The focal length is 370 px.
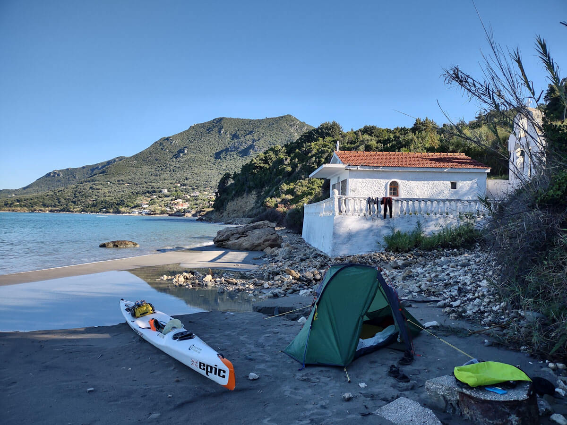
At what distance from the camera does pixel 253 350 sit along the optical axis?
6.61 m

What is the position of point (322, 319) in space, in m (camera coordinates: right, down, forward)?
(0.65, 1.77, 6.16)

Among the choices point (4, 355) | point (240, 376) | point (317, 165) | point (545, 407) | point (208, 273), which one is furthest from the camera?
point (317, 165)

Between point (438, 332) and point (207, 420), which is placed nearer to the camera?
point (207, 420)

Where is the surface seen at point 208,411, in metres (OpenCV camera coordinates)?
(-0.91, 2.42, 4.53)

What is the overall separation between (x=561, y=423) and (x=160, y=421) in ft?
14.1

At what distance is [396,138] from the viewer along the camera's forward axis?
4078 cm

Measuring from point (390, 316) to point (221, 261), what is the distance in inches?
532

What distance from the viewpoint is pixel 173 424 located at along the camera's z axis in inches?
166

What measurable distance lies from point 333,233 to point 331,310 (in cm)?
975

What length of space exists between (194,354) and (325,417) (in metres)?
2.24

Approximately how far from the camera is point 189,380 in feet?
17.8

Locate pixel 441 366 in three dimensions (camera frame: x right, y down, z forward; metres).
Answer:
(2.34, 2.29, 5.52)

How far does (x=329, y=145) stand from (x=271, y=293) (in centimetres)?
4049

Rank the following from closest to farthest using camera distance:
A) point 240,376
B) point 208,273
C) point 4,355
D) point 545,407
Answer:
point 545,407
point 240,376
point 4,355
point 208,273

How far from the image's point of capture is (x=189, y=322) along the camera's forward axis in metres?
8.56

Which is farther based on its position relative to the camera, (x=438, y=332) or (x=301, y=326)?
(x=301, y=326)

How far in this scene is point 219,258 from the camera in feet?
69.6

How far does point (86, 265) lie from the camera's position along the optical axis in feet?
62.5

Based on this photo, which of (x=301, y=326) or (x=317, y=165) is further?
(x=317, y=165)

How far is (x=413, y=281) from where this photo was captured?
1063 centimetres

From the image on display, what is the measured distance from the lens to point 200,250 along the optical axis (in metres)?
25.8

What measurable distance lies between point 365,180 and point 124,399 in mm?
17283
